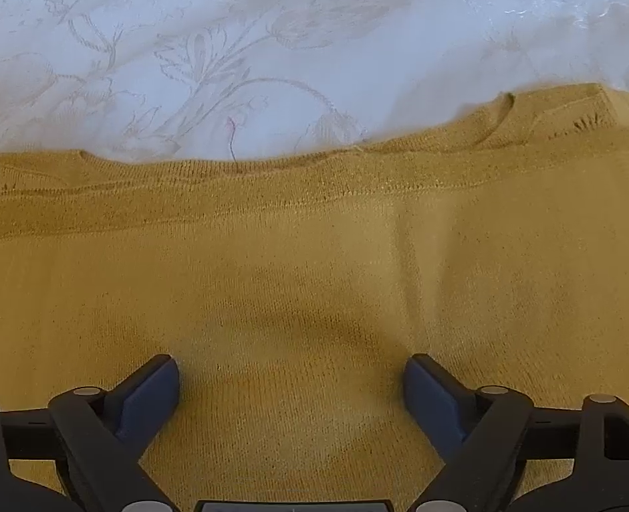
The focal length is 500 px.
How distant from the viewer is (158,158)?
175mm

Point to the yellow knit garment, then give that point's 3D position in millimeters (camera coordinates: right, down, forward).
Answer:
[191,288], at (-35, 9, 141)

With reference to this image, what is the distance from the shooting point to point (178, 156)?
175 mm

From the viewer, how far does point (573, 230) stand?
14.8 cm

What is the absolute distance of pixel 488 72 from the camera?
0.643 ft

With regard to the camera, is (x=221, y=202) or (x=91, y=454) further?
(x=221, y=202)

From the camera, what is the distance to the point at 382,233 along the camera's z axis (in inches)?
5.99

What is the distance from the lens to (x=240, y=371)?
0.423 ft

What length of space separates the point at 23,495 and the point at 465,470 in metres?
0.068

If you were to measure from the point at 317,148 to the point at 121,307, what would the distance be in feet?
0.279

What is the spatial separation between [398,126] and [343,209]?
0.145ft

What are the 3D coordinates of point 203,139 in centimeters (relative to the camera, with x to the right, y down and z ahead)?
(-4.1, -4.3, 17.8)

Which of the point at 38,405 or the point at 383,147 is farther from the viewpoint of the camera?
the point at 383,147

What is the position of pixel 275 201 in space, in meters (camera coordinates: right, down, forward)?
(-0.013, -0.018, 0.160)

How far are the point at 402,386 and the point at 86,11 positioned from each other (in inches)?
10.42

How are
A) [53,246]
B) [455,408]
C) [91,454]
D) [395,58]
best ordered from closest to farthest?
[91,454], [455,408], [53,246], [395,58]

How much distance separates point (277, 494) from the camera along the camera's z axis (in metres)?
0.113

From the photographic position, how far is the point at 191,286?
14.1 cm
